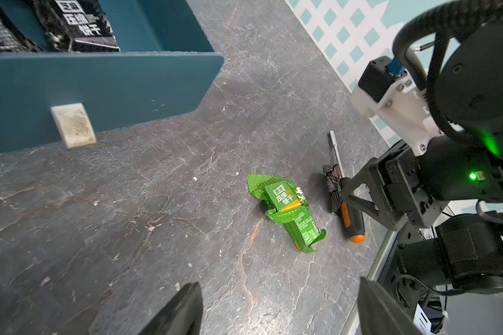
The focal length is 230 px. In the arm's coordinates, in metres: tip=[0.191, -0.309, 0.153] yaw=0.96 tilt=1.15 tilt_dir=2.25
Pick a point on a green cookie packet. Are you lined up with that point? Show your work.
Green cookie packet: pixel (276, 190)
Spot straight below the gripper: (189, 316)
Gap right in the picture ≈ 0.072 m
Gap up in the picture ≈ 0.125 m
Picture right, in the arm's axes = (cos(yaw), sin(yaw)) = (cos(0.96), sin(0.96)) = (0.574, 0.819)
Picture up, in the arm's axes = (-sin(yaw), cos(yaw)) = (-0.819, 0.574)
Move = gap right × picture right + gap up × picture up = 0.072 × (0.574, 0.819) + 0.125 × (-0.819, 0.574) = (-0.061, 0.131) m
Goal = tip + move = (0.191, -0.309) + (-0.061, 0.131) = (0.130, -0.178) m
Length of the move = √((-0.061)² + 0.131²) = 0.145 m
Lined up (within 0.02 m)? 0.145 ≥ 0.02, so no
